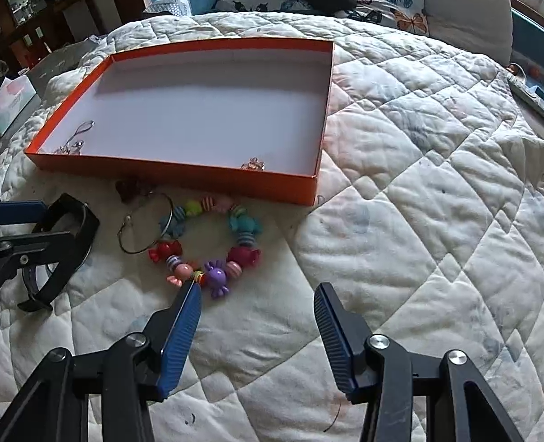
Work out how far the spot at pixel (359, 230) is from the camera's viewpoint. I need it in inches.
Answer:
5.6
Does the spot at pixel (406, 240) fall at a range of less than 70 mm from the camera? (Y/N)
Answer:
N
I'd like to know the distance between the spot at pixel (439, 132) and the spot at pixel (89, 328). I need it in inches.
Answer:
10.7
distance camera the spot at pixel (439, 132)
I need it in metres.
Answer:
0.181
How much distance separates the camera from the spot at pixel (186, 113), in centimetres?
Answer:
20.1
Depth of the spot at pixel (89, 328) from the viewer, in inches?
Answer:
4.7
